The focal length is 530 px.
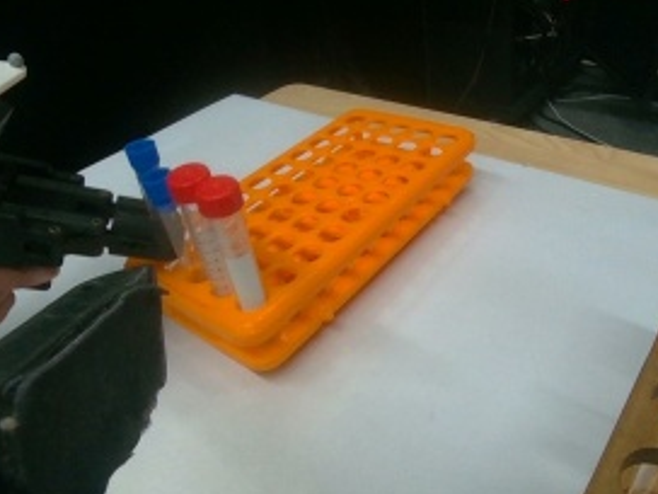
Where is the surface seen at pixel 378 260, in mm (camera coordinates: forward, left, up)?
(339, -33, -9)

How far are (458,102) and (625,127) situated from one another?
560mm

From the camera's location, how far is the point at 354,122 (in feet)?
1.473

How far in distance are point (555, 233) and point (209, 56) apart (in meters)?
1.227

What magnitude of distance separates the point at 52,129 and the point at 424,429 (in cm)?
105.1

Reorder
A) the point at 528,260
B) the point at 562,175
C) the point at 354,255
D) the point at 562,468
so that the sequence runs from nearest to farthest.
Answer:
the point at 562,468
the point at 354,255
the point at 528,260
the point at 562,175

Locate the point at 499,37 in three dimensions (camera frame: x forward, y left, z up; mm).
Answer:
(1491, -493, 604)

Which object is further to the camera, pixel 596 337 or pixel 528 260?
pixel 528 260

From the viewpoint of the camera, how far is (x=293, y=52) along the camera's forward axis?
5.434 feet

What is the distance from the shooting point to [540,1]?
1.763m

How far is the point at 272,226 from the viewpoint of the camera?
0.338 metres

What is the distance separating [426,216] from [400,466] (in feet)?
0.585

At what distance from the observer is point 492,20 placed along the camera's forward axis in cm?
145.2

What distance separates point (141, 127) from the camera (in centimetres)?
125.3

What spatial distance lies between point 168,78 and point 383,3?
71.0 centimetres

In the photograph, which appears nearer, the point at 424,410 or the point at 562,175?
the point at 424,410

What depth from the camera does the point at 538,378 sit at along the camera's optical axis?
0.269 metres

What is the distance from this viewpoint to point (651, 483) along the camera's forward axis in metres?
0.152

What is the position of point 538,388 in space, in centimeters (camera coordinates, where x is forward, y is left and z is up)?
(26.4, -10.9, -7.3)

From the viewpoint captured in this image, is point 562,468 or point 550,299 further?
point 550,299

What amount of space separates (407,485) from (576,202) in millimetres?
252

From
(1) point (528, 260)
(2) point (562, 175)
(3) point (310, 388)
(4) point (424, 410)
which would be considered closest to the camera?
(4) point (424, 410)

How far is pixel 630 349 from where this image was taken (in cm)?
27.1
